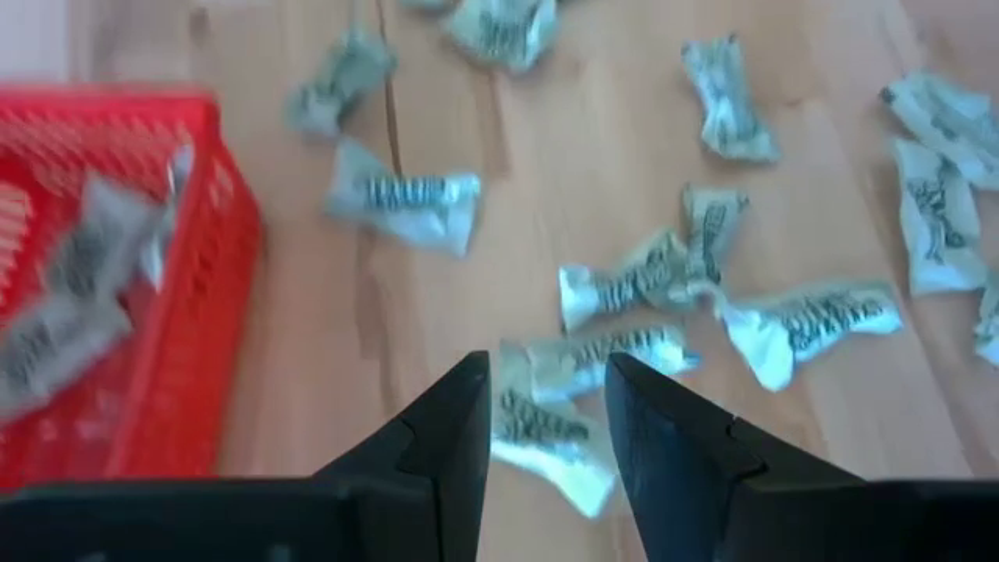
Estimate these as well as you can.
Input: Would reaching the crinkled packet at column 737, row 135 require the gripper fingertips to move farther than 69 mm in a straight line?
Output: Yes.
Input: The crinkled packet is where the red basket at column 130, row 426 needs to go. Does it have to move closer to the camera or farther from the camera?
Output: farther
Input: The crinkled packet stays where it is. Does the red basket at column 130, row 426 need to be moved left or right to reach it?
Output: right
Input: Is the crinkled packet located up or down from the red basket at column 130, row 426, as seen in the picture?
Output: up
